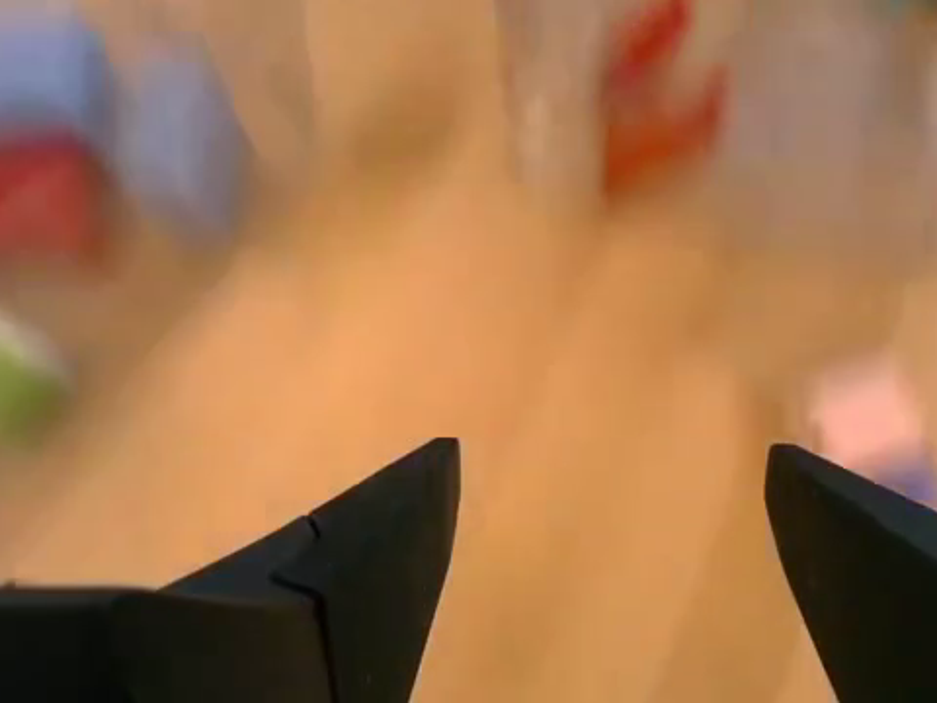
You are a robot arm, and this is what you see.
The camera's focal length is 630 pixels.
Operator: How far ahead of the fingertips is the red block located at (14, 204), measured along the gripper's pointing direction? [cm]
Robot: around 16.4 cm
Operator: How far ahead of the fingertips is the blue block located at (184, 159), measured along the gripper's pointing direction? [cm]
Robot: around 22.1 cm
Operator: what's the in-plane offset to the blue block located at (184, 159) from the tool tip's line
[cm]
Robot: left: 19.0 cm, up: 4.2 cm
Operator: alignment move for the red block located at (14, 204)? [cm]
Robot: left: 23.1 cm, up: 2.7 cm
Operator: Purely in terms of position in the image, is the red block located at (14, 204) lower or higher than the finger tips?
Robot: higher
